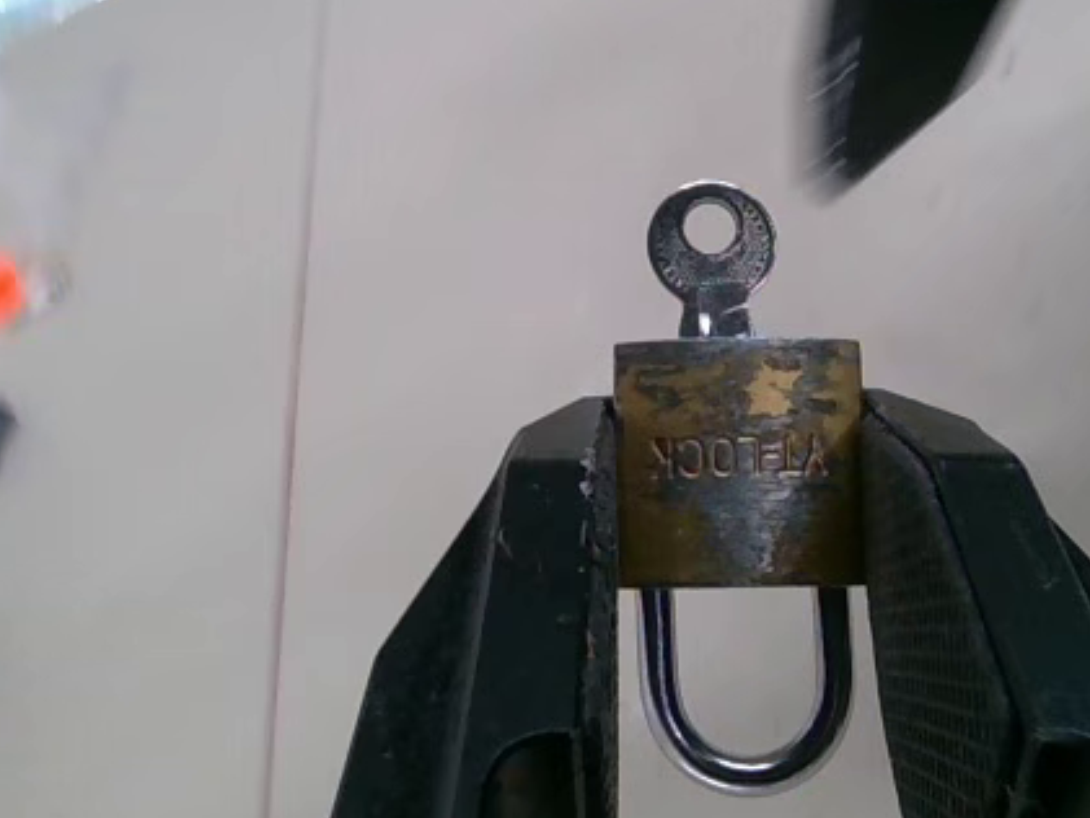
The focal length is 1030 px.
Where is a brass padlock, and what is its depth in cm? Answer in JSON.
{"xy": [736, 467], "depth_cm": 9.5}
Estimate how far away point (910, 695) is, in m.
0.077
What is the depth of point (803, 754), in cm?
10.0
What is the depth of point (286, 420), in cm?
30.8
